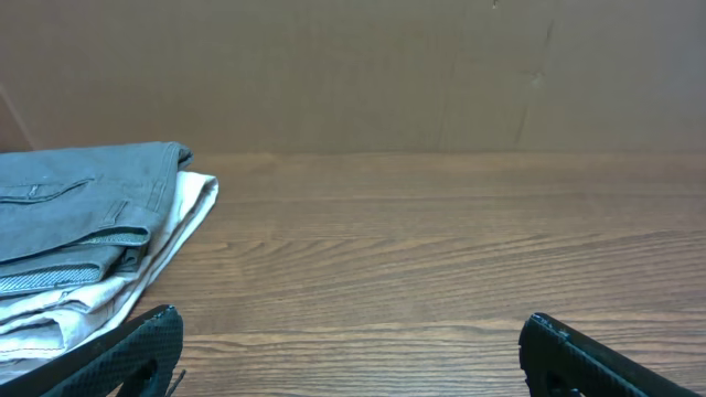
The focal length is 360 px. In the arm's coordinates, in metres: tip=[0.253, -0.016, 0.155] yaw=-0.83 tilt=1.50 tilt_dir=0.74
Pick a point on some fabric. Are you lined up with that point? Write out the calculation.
Fabric: at (86, 196)
Spot straight below the gripper: below the image
Gap right in the image ~ -0.237 m
Gap up in the image ~ 0.212 m
Image right, in the arm's axes = (cos(yaw), sin(yaw)) = (cos(-0.83), sin(-0.83)) = (0.675, -0.738)
Image up, in the arm's axes = (-sin(yaw), cos(yaw)) = (0.738, 0.675)
Move = gap right * image right + gap up * image up = -0.237 * (0.675, -0.738) + 0.212 * (0.738, 0.675) = (-0.004, 0.318) m
New position = tip + move = (0.253, -0.016) + (-0.004, 0.318) = (0.249, 0.302) m
Distance to move = sqrt((-0.004)**2 + 0.318**2) = 0.318 m
Lined up (within 0.02 m)? 0.318 >= 0.02, so no
